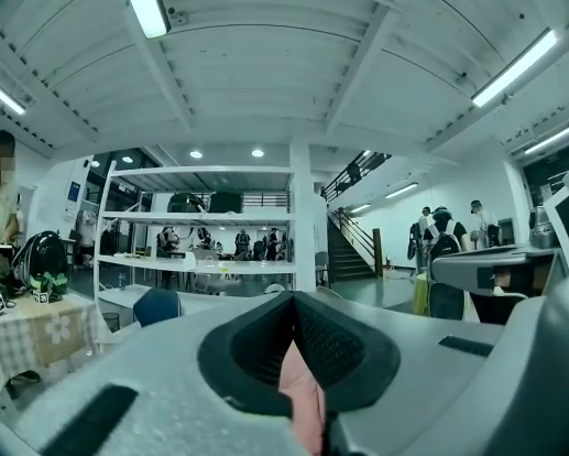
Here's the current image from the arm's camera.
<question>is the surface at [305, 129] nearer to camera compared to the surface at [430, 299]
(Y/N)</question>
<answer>N</answer>
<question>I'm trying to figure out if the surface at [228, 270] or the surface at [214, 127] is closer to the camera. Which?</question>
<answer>The surface at [228, 270]</answer>
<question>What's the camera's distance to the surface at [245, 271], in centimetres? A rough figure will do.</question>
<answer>125 centimeters</answer>
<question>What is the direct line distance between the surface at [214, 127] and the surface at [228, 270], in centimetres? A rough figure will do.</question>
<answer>190 centimeters</answer>
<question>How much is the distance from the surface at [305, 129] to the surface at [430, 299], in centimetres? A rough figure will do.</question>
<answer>243 centimeters</answer>
